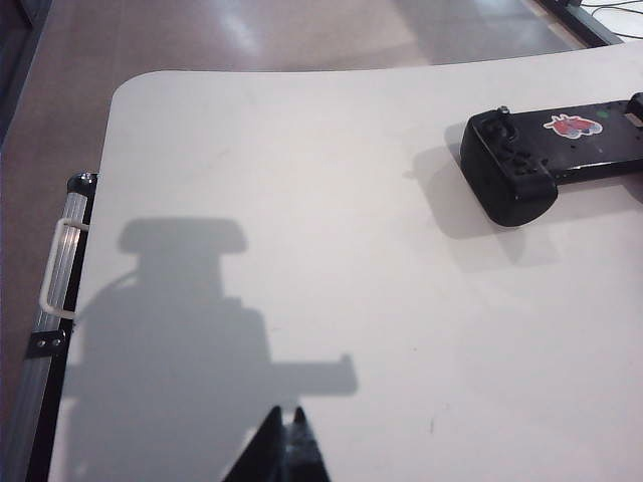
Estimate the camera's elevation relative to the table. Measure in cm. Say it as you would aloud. Twenty-eight centimetres.
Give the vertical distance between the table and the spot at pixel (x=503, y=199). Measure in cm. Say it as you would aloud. Three centimetres.
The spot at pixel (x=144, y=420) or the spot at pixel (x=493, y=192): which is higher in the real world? The spot at pixel (x=493, y=192).
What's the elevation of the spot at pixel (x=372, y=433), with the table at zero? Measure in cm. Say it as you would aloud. Zero centimetres.
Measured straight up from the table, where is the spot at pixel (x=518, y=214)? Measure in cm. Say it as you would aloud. Two centimetres.
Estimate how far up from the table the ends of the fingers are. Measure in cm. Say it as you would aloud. Eighteen centimetres.
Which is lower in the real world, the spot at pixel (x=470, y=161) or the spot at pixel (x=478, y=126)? The spot at pixel (x=470, y=161).
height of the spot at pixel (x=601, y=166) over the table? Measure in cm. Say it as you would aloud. Three centimetres.
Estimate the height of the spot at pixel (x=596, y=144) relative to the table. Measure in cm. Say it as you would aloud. Three centimetres.
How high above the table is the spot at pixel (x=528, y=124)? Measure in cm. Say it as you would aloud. Three centimetres.
